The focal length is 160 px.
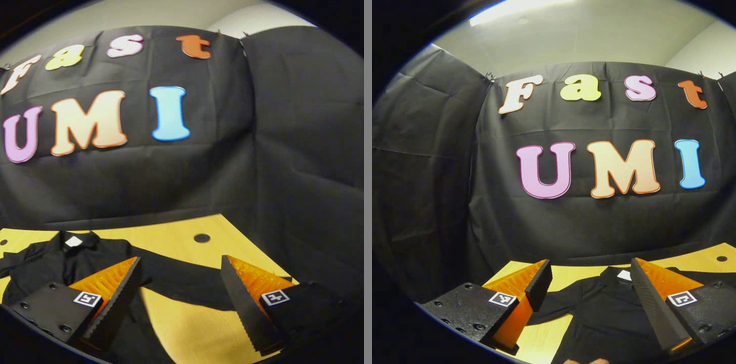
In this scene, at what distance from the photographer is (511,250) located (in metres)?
0.834

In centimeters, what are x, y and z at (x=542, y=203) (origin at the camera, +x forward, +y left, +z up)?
(76.0, 5.9, -11.8)

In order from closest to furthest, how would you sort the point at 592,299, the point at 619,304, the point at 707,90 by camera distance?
the point at 619,304 → the point at 592,299 → the point at 707,90

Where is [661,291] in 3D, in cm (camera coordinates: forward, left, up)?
(6.1, -6.1, -8.0)

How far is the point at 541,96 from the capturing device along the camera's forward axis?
76.8 cm

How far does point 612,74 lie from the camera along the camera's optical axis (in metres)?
0.664

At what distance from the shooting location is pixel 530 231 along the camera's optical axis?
0.787 metres

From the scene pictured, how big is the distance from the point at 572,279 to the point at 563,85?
1.002 m

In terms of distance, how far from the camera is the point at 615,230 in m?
0.673

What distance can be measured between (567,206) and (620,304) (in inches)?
20.72

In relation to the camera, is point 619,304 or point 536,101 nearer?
point 619,304

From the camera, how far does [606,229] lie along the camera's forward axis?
684mm

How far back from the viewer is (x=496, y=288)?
8.3cm

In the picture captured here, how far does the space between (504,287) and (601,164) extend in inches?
26.05

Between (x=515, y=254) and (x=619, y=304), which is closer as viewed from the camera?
(x=619, y=304)

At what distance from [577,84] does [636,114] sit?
1.205ft

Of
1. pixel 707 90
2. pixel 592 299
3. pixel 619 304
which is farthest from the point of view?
pixel 707 90

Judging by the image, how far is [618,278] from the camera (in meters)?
0.368

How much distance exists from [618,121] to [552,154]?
1.157 ft

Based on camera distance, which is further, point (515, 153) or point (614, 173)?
point (515, 153)

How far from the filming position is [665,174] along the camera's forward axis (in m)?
0.600

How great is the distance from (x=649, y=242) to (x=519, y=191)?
2.316 feet

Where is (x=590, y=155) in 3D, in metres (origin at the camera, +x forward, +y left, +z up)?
(0.691, -0.160, 0.138)
